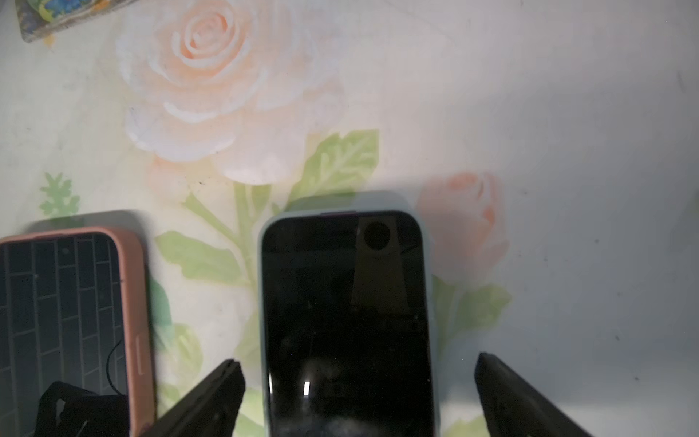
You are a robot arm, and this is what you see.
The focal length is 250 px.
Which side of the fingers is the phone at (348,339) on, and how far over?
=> 0.3 cm to the left, roughly.
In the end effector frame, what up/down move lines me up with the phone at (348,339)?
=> Roughly 0.3 cm up.
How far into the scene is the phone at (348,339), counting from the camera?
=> Around 10.2 cm.
